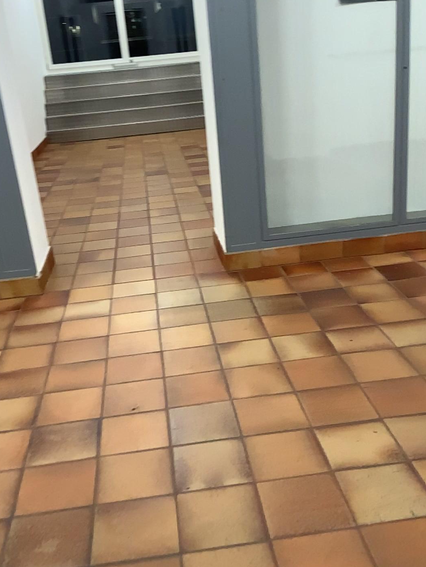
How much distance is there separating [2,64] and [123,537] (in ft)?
8.93

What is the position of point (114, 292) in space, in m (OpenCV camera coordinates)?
(-0.56, 0.05, 3.67)

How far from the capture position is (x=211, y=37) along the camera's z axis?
11.1 ft

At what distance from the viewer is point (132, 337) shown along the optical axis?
122 inches

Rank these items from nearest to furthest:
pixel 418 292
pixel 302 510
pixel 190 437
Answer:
pixel 302 510
pixel 190 437
pixel 418 292

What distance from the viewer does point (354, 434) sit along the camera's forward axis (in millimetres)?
2239

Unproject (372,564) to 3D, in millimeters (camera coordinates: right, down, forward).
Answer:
(416, 736, 1706)

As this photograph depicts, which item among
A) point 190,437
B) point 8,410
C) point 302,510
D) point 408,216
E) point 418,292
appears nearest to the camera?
point 302,510

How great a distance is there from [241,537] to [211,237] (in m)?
2.81

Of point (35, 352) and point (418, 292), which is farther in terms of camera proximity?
point (418, 292)

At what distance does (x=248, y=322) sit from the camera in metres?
3.15

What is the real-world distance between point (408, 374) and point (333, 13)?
233 cm

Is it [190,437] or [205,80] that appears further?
[205,80]

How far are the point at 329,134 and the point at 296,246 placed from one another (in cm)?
75

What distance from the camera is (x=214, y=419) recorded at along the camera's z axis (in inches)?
94.6

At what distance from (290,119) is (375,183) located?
70 cm

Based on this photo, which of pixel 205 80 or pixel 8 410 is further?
pixel 205 80

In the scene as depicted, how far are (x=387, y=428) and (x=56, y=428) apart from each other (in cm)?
120

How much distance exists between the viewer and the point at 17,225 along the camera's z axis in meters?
3.71

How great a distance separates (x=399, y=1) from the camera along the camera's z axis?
348 centimetres

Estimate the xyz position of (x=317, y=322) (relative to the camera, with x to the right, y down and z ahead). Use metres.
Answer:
(0.50, 0.19, 3.07)

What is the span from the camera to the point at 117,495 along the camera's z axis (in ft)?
6.71

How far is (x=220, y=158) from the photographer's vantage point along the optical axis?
3.67 metres
